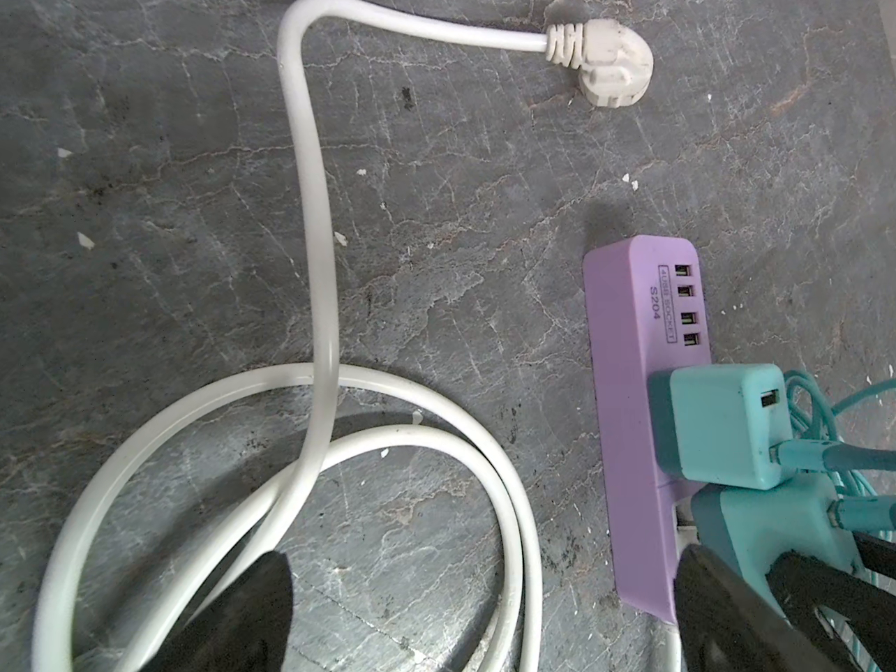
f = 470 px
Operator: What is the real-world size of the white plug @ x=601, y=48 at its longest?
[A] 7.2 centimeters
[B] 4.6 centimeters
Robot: B
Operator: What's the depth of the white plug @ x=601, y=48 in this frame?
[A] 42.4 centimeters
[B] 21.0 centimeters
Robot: B
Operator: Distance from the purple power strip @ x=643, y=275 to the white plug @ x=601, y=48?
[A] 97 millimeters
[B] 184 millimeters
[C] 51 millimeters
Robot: A
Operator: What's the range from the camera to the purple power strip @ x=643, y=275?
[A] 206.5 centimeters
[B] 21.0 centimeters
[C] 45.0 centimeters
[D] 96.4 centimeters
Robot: B
